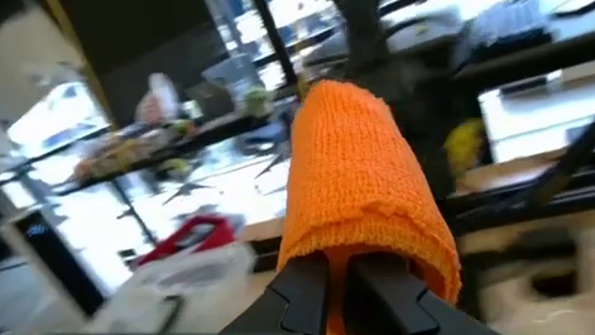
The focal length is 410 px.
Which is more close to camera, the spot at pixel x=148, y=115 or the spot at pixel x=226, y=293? the spot at pixel x=226, y=293
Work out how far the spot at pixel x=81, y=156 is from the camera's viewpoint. 2.54m
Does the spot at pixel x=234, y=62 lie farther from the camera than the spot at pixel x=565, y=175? yes
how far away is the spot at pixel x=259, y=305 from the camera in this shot 0.07m
